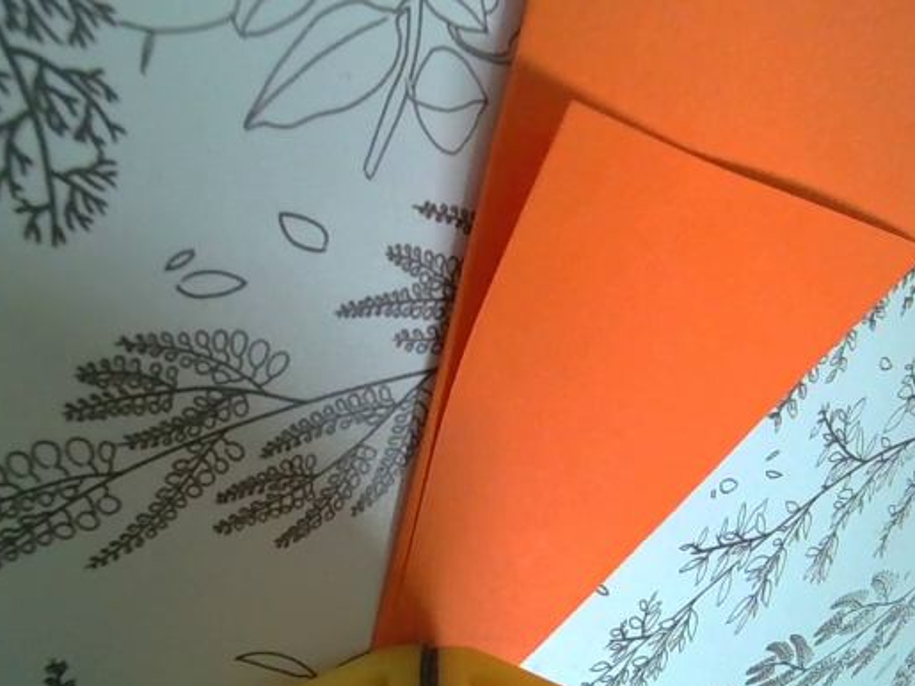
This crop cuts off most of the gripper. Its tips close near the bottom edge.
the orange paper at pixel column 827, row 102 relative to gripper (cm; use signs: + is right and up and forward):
[+5.8, +7.1, +4.1]
